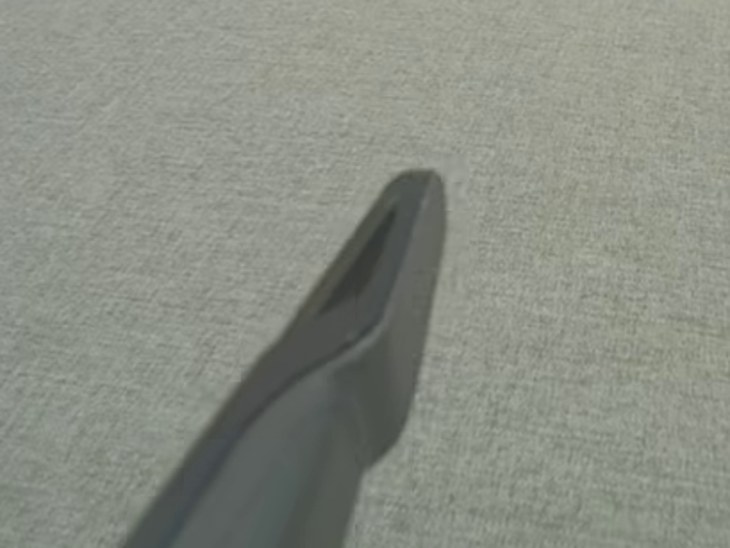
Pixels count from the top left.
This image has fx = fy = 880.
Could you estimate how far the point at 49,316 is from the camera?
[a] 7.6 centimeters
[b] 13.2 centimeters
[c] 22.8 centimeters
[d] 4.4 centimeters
c
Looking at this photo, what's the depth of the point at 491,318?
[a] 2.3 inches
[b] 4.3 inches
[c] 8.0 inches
c
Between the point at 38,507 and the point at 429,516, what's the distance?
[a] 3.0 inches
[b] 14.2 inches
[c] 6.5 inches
a
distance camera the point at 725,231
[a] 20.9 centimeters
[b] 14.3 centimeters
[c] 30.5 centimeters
a
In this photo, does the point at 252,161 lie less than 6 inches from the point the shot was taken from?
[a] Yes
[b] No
b
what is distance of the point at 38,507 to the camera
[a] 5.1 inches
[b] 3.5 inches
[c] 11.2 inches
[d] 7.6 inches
d
